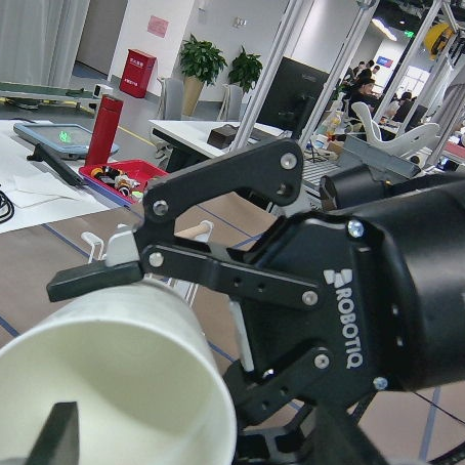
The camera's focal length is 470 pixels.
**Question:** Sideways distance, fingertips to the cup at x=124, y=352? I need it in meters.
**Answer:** left: 0.033

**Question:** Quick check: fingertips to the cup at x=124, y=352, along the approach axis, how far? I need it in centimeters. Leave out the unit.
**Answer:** 6.7

